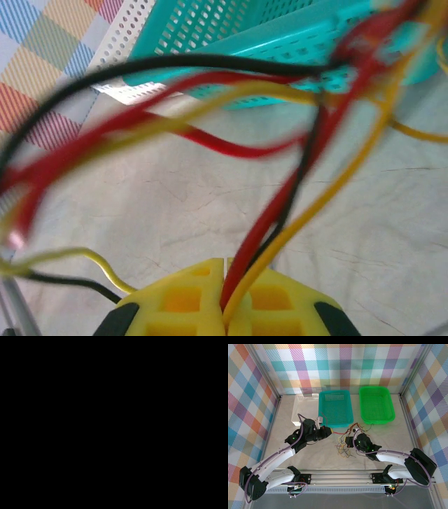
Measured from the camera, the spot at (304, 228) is 8 in away.
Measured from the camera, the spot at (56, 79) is 24 in away.
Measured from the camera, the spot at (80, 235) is 16 in away.
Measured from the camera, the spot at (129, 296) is 3 in away.
